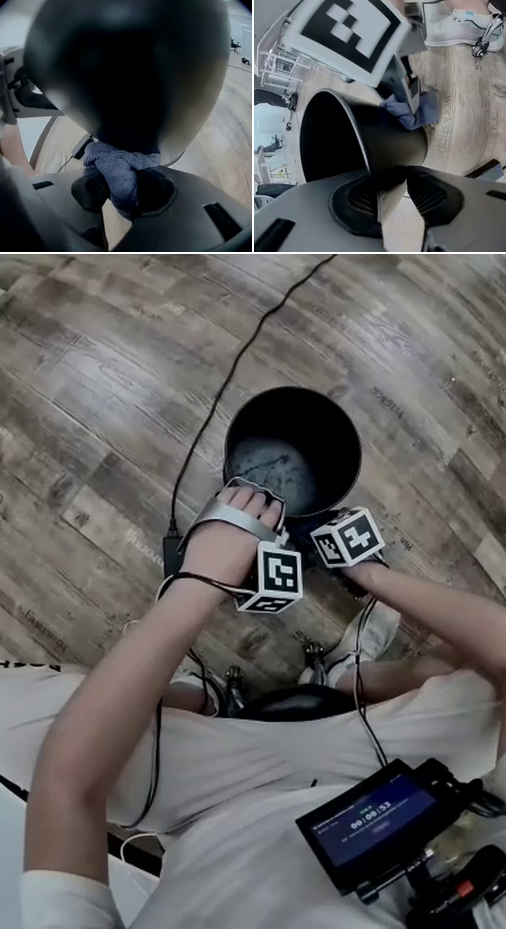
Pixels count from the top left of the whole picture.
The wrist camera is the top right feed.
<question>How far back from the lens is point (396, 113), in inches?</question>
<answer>5.5 inches.</answer>
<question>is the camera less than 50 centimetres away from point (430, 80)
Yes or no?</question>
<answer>Yes.</answer>
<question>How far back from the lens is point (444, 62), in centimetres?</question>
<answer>22.4 centimetres.</answer>
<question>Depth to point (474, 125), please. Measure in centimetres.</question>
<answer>18.3 centimetres.</answer>
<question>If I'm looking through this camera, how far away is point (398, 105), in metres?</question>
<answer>0.133 metres.</answer>
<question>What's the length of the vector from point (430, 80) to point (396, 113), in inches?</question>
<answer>8.7 inches.</answer>
